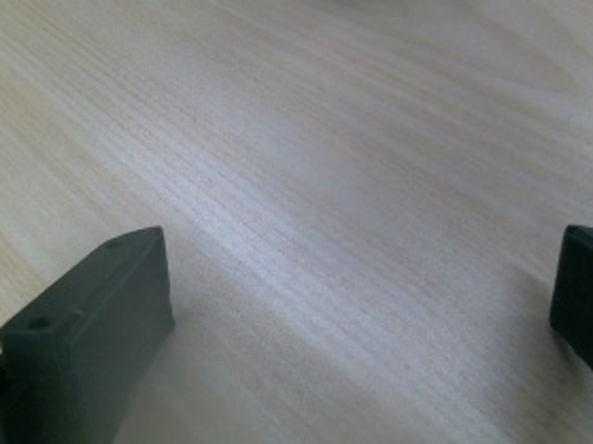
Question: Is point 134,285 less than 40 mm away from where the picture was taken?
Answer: No.

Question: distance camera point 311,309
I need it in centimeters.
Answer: About 10.0 cm.

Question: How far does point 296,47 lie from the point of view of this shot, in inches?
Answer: About 5.4 in.

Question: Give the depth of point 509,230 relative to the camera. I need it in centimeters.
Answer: About 10.6 cm.

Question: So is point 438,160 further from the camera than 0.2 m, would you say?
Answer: No.

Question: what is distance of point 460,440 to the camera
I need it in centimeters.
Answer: About 8.6 cm.

